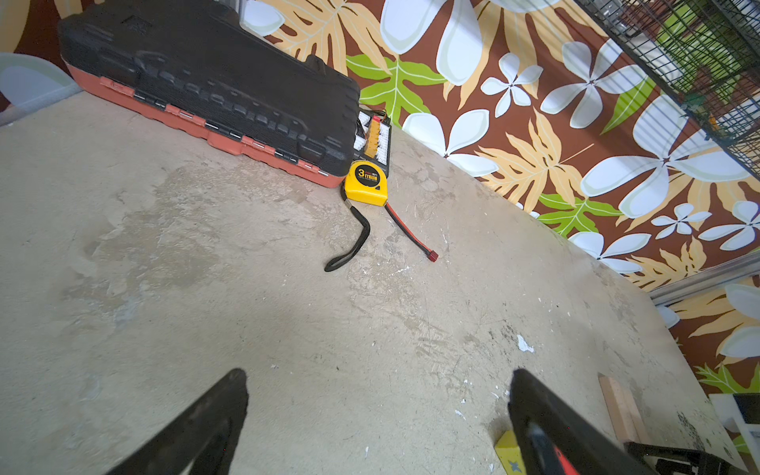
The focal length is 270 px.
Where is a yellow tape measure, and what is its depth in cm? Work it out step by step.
Pixel: (365, 180)
Opposite edges: (363, 202), (372, 162)
Apparent size = sqrt((372 - 363)**2 + (202 - 162)**2) = 41 px
Real size ~ 5.5 cm
Depth = focal length * real size / apparent size = 270 * 5.5 / 41 = 36.2 cm
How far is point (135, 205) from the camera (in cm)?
22.3
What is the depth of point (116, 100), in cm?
25.4
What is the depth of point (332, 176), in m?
0.319
